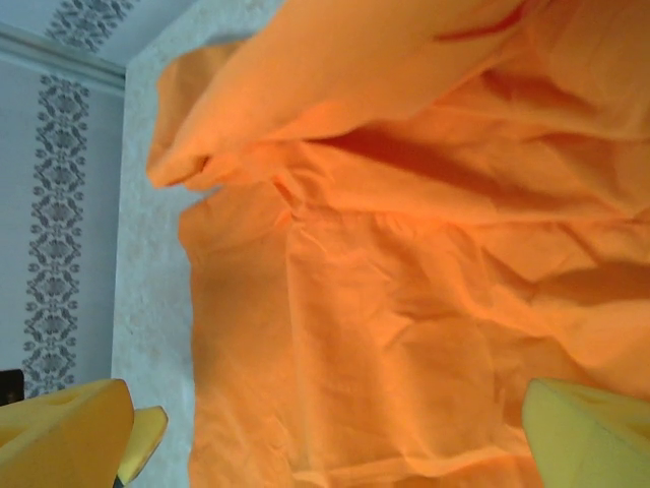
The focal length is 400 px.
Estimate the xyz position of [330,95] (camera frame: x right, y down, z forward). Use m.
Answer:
(0.003, -0.075, 0.196)

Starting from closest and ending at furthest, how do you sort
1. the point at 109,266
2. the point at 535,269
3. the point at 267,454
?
the point at 535,269 → the point at 267,454 → the point at 109,266

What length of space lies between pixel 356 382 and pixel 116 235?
605mm

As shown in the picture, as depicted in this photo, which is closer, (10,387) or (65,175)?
(10,387)

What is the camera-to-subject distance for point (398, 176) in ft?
0.743

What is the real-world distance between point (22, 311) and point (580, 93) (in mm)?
730

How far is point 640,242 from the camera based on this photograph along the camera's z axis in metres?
0.165

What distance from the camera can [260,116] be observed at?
0.209 metres

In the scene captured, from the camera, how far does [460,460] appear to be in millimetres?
191

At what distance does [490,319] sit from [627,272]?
0.213ft

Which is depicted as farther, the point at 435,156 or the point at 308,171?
the point at 308,171

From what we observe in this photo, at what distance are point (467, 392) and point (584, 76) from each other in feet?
0.506

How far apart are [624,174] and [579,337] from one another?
2.81 inches

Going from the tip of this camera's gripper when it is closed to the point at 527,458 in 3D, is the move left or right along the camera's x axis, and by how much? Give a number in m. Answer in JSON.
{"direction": "right", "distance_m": 0.090}

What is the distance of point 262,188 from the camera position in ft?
1.170

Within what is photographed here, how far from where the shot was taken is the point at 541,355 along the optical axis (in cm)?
19.0

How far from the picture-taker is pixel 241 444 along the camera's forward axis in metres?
0.362

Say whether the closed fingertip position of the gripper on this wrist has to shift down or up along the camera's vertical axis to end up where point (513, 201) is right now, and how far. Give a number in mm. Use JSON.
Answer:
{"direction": "up", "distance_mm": 58}

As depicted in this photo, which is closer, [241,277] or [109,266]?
[241,277]

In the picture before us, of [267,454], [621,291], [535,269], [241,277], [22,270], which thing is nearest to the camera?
[621,291]

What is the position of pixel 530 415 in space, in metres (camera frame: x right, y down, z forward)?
(0.048, 0.039, 0.092)

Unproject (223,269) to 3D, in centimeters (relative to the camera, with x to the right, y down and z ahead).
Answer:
(-10.0, 2.1, 39.6)

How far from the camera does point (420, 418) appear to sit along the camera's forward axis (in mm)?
210

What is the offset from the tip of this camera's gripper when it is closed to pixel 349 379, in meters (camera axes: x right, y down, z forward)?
(0.014, 0.043, 0.145)

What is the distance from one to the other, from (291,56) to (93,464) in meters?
0.166

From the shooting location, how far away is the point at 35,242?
612 mm

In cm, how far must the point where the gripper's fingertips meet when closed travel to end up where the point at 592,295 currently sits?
13.6
